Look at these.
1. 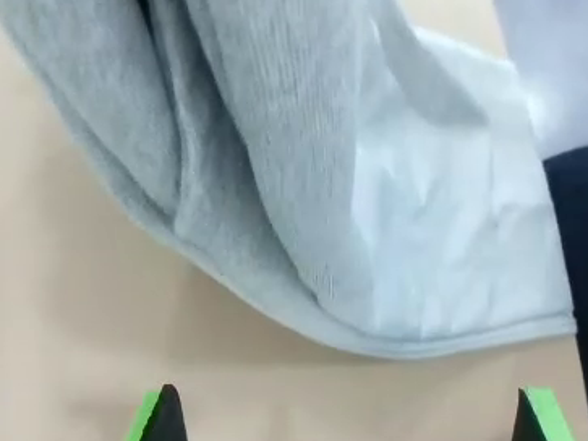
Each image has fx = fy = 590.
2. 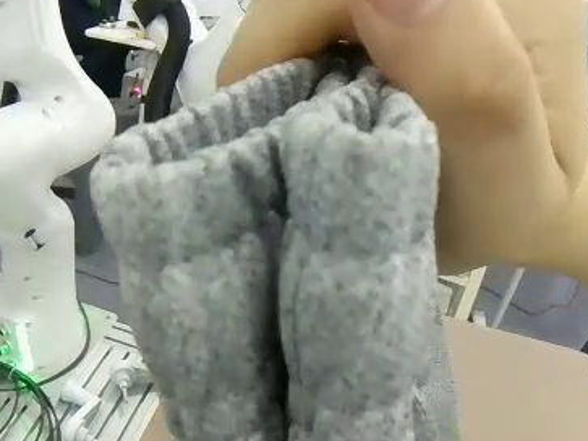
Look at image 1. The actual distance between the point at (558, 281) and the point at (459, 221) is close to 5in.
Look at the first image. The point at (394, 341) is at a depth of 17in.
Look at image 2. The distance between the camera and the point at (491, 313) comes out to 99in.
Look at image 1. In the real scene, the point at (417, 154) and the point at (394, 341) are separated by 7in, point to point.
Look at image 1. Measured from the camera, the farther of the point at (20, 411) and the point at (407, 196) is the point at (407, 196).
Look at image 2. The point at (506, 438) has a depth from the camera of 26in.
